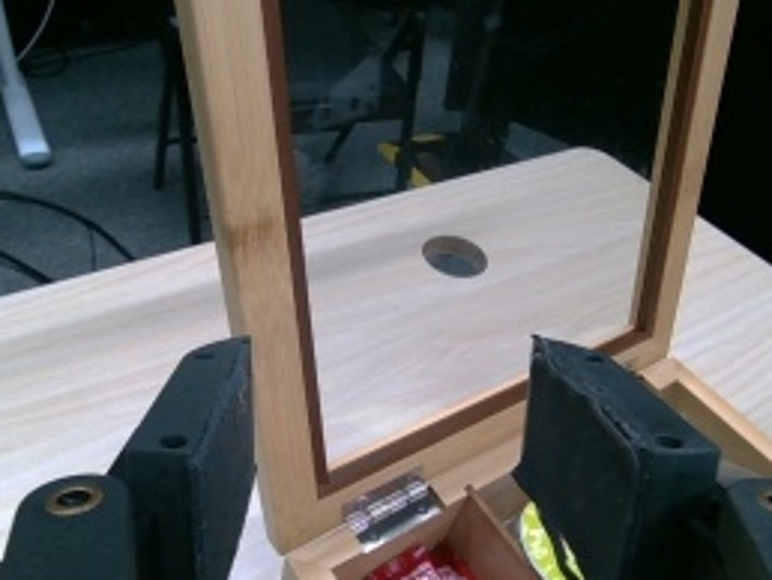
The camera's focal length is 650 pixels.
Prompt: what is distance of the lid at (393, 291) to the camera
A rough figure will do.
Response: Roughly 0.23 metres from the viewpoint.

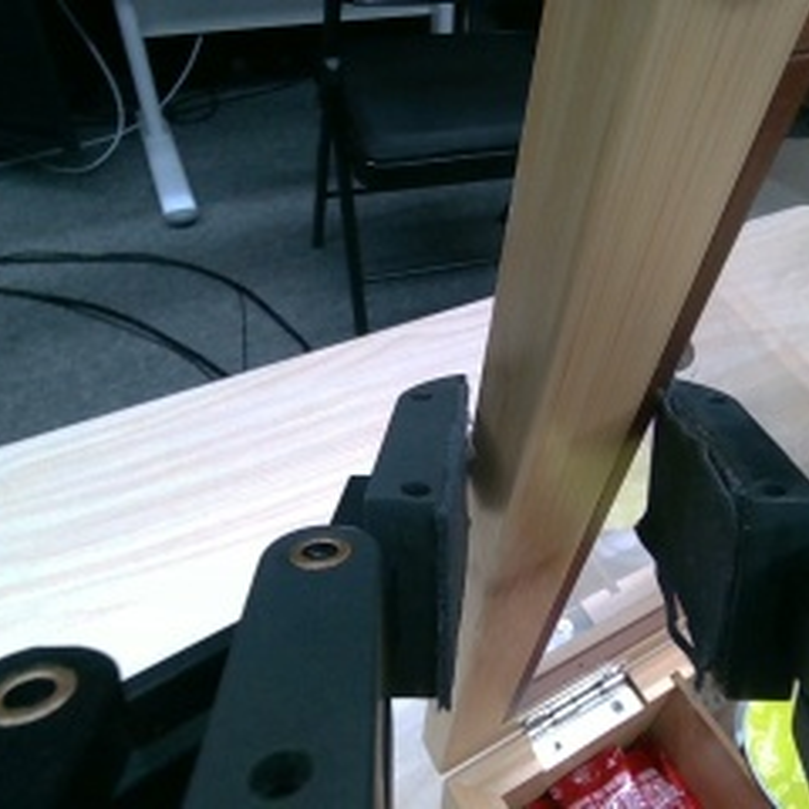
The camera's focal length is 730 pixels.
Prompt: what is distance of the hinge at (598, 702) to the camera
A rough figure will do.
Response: Roughly 0.23 metres from the viewpoint.

